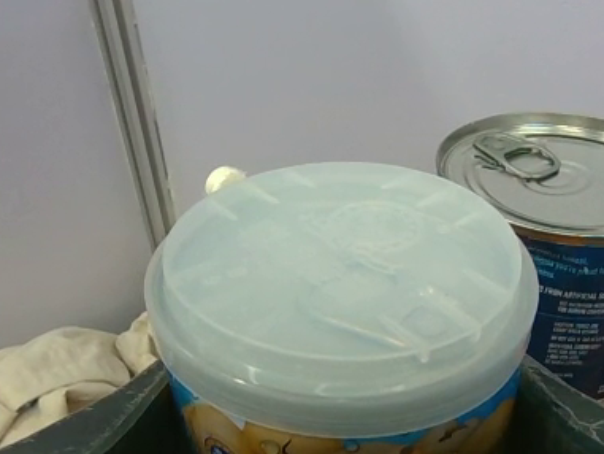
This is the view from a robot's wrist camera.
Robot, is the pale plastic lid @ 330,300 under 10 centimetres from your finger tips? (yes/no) yes
